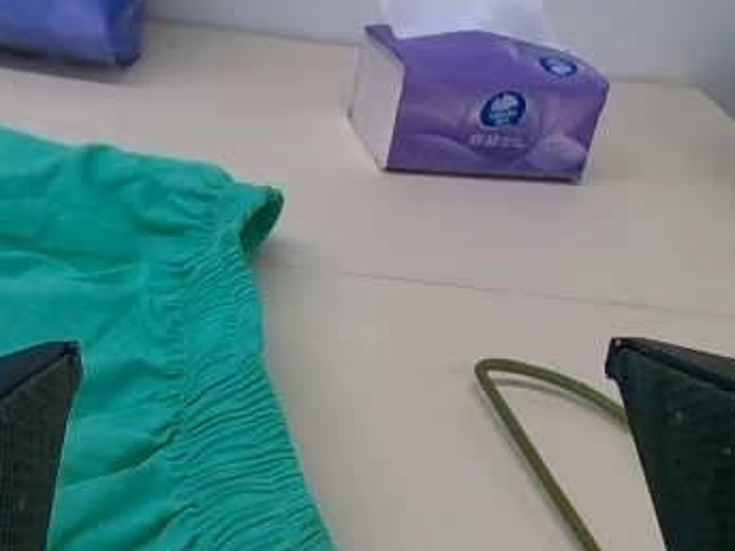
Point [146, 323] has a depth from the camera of 0.28 meters.
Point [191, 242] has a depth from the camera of 0.32 meters.
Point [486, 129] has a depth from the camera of 0.48 meters.
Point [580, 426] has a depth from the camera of 0.29 meters.
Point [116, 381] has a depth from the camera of 0.25 meters.
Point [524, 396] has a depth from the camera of 0.30 meters.
